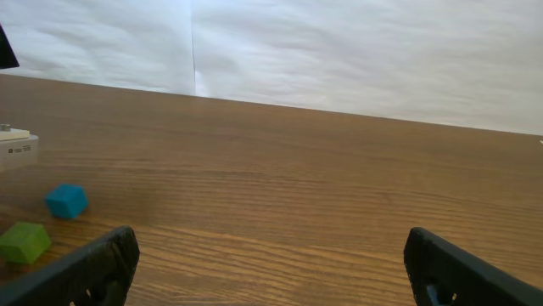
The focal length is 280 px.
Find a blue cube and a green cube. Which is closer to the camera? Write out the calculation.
Blue cube: at (67, 201), depth ≈ 30.6 cm
Green cube: at (23, 242), depth ≈ 25.3 cm
Compare the depths: 25.3 < 30.6
Closer: green cube
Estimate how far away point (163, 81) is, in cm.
63.9
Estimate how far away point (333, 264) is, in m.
0.291
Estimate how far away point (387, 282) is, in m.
0.278
